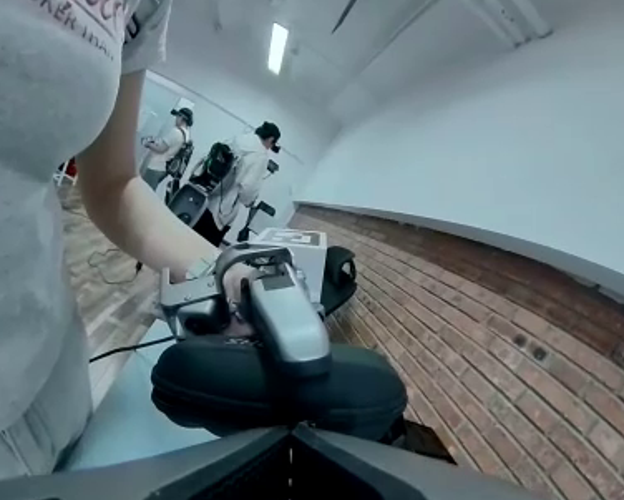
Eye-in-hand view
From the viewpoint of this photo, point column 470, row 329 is 756 millimeters away.
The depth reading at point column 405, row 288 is 1177 millimeters.
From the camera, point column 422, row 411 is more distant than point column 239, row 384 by 584 millimeters.
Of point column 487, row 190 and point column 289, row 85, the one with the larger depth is point column 289, row 85.
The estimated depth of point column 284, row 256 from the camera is 196 millimeters.
